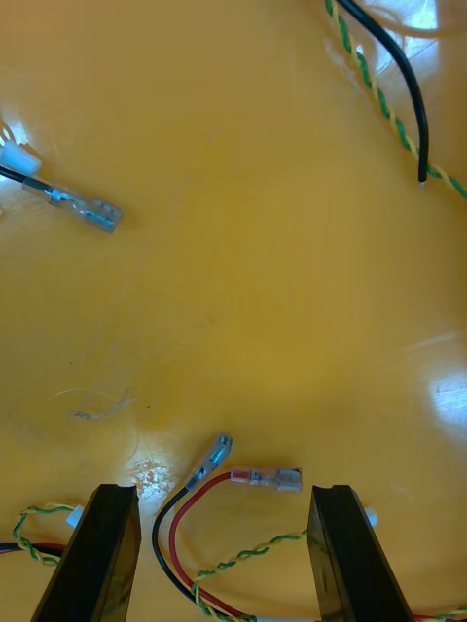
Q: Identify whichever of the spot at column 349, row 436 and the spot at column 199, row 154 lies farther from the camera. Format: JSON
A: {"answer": "spot at column 349, row 436"}
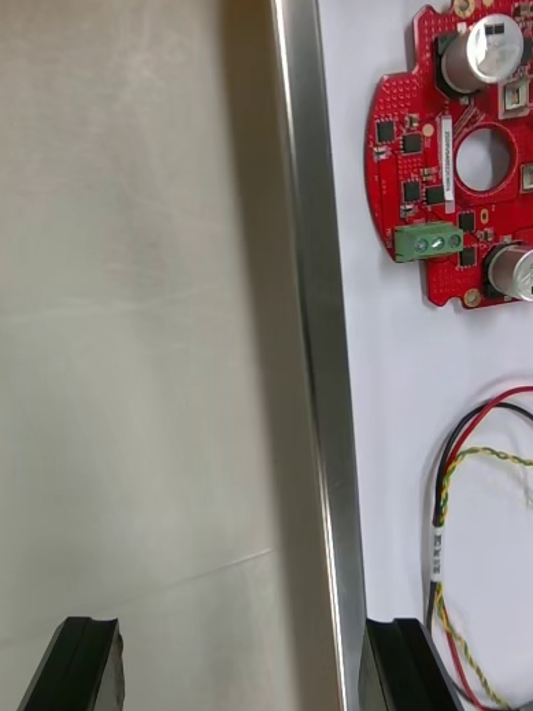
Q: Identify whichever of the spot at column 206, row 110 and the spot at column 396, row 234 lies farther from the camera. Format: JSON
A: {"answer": "spot at column 396, row 234"}
